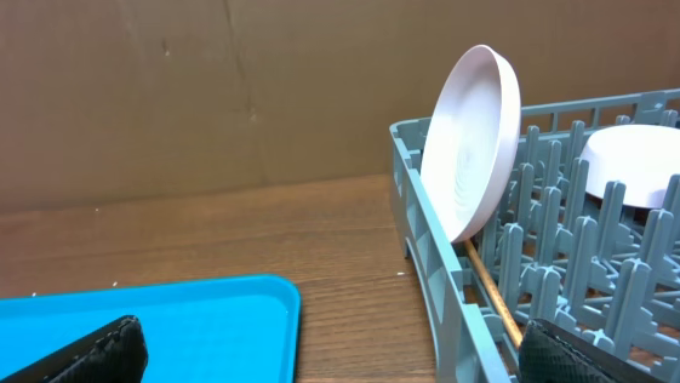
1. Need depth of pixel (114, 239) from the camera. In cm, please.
About 54.7 cm.
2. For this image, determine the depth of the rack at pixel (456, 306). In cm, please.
About 22.1 cm.
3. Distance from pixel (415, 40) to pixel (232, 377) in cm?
About 47.2 cm.
